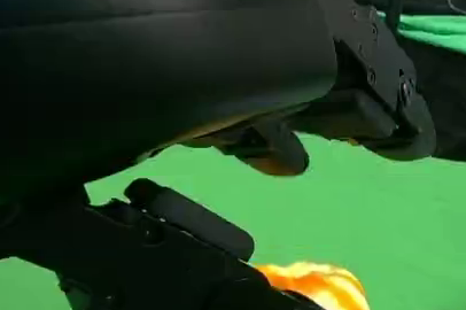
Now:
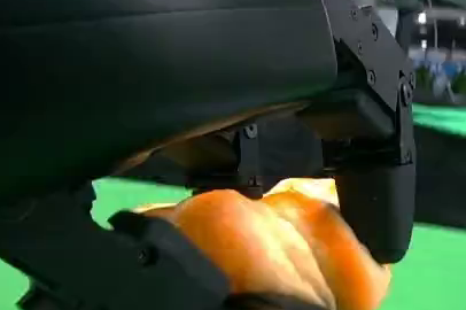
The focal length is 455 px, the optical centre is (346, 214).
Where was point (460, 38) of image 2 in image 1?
out of view
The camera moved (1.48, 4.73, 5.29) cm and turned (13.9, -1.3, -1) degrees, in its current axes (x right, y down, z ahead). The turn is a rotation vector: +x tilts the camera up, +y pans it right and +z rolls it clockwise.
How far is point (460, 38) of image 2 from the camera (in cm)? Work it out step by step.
Same point in image 1: out of view, so can't triangulate
Estimated depth ~ 386.9 cm
